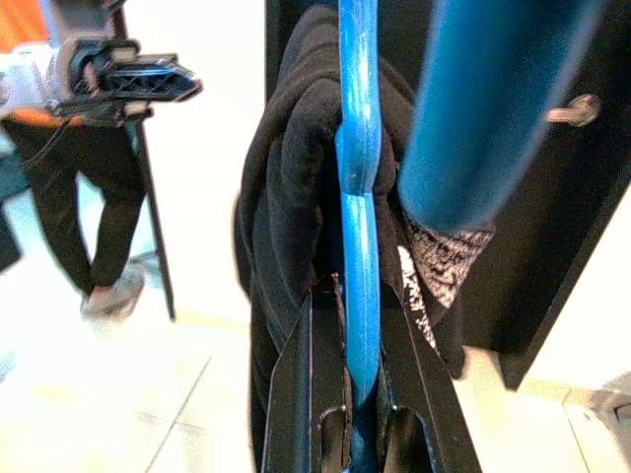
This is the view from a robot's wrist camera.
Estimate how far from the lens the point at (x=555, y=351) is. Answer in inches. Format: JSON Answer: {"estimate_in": 41.2}
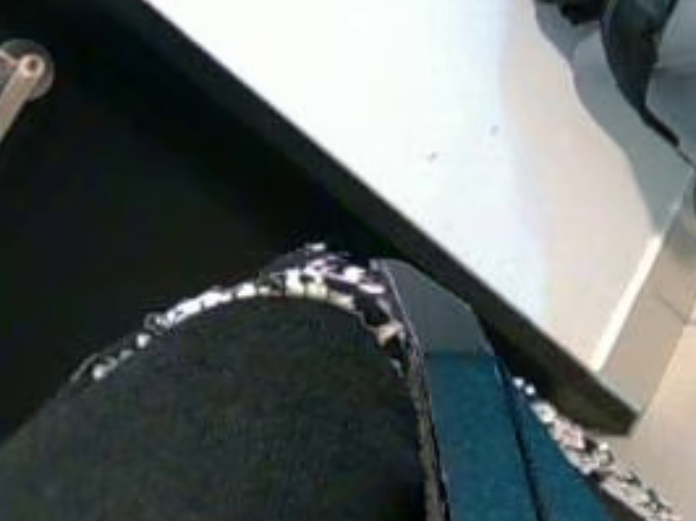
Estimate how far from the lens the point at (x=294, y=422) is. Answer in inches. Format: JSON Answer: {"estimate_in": 3.5}
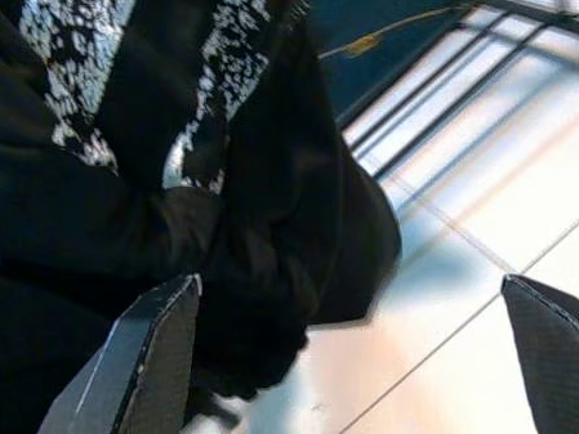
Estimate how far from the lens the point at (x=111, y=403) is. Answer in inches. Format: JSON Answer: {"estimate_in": 2.9}
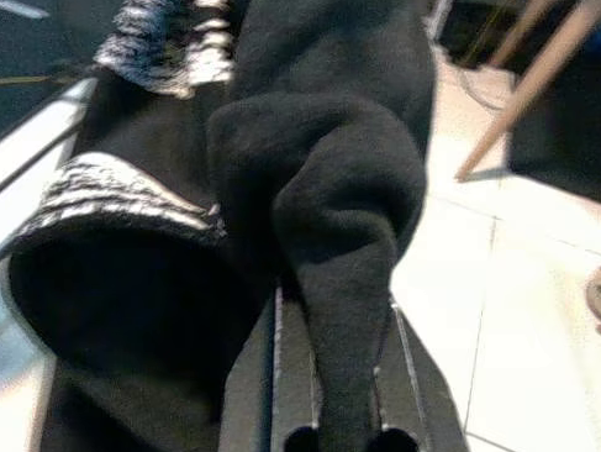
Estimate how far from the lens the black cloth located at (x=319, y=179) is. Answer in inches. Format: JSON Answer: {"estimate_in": 3.1}
